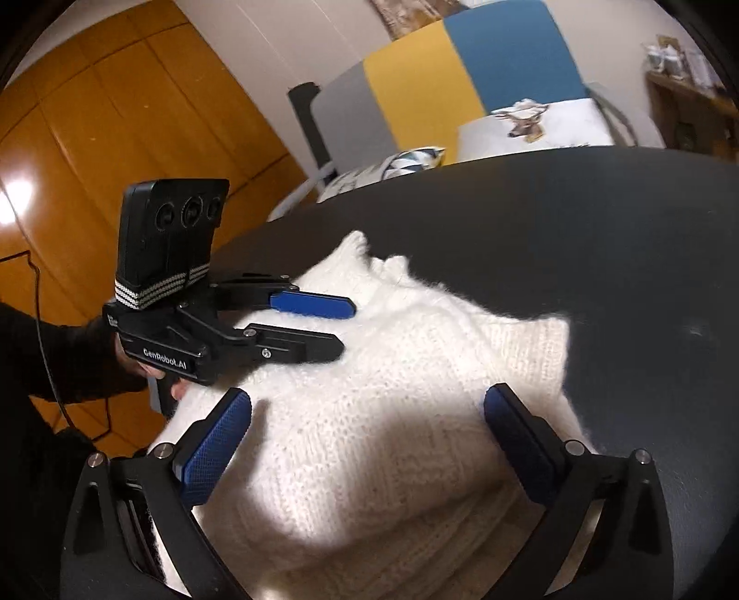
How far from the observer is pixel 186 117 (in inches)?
42.35

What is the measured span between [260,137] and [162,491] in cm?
188.4

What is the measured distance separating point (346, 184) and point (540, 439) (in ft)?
3.21

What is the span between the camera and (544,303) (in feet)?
0.54

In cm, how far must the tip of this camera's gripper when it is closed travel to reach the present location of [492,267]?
15.2

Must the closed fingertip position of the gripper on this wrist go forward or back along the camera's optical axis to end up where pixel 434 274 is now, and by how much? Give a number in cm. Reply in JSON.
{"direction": "forward", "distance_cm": 11.7}

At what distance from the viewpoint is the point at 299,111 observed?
1173 mm

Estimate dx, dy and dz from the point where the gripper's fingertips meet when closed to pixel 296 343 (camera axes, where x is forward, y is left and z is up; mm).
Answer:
(9, 35, 19)

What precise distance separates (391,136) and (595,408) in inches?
44.91

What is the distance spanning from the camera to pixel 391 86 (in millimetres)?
824

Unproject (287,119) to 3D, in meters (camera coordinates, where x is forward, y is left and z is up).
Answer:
(1.422, 0.473, 1.166)

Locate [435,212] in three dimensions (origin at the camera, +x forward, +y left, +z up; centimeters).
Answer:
(32.2, -8.7, 11.6)

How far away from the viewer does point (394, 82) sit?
80.7 centimetres

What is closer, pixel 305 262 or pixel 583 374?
pixel 583 374

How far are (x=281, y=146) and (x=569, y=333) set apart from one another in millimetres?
1903

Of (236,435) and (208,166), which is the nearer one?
(236,435)

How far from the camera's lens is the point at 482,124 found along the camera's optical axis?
0.67 metres

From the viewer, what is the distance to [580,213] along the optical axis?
196 millimetres

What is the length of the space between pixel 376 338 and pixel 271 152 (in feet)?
5.86

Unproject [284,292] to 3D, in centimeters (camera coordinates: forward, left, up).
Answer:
(19.3, 5.5, 1.1)

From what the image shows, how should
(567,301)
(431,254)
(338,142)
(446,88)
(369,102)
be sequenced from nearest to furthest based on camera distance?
(567,301)
(431,254)
(446,88)
(369,102)
(338,142)

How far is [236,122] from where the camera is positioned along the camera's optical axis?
131.3cm

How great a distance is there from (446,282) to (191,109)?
5.739ft

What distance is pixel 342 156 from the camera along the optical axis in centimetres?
116.1

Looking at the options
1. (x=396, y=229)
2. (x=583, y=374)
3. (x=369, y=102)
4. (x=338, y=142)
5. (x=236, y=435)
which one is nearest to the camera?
(x=236, y=435)

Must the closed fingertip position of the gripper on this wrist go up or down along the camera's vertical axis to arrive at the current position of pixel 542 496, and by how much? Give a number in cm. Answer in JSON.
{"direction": "down", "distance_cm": 2.1}

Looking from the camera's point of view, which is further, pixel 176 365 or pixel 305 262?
pixel 305 262
